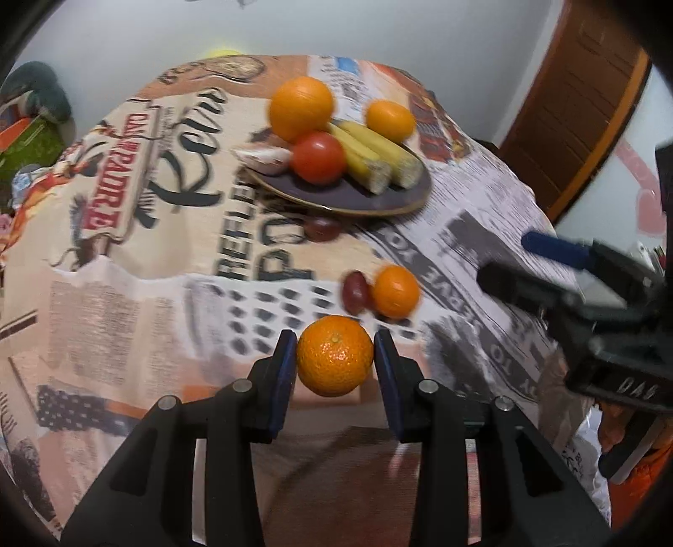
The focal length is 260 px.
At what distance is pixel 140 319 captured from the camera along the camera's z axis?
131 mm

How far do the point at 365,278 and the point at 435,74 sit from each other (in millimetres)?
1672

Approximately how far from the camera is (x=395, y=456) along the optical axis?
0.107 m

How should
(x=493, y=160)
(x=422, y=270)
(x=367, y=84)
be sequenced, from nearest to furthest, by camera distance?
(x=422, y=270) < (x=493, y=160) < (x=367, y=84)

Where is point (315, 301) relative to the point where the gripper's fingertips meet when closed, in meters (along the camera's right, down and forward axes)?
(-0.013, -0.015, 0.034)

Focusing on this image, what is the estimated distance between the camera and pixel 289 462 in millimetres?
99

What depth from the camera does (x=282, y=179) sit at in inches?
8.56

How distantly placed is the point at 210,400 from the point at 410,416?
2.54 inches

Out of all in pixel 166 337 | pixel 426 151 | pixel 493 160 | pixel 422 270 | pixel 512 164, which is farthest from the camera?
pixel 512 164

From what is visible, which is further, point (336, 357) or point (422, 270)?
point (422, 270)

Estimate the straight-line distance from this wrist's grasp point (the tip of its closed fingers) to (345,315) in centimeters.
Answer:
3.3

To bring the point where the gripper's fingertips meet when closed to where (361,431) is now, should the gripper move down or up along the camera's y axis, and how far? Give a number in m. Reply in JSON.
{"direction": "down", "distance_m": 0.048}

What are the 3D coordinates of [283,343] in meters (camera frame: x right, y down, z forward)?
(-0.023, 0.031, 0.106)

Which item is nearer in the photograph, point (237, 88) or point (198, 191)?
point (198, 191)

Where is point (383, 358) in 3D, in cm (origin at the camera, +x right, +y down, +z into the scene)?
(1.8, 3.4, 9.7)

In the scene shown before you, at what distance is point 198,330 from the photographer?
13.5cm

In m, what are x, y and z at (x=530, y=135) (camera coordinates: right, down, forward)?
(1.506, -1.058, 1.382)

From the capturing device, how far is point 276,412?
0.234 feet

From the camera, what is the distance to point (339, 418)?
12.0 centimetres

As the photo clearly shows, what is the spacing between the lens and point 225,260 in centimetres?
17.0

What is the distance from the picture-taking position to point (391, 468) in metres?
0.103

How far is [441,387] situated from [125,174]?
31.6cm

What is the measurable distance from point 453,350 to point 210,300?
163 millimetres

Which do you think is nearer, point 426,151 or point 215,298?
point 215,298

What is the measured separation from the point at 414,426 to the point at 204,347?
11.8 cm

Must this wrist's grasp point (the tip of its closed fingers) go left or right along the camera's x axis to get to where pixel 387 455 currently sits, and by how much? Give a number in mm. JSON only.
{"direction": "right", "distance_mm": 26}

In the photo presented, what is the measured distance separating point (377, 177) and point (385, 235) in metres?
0.055
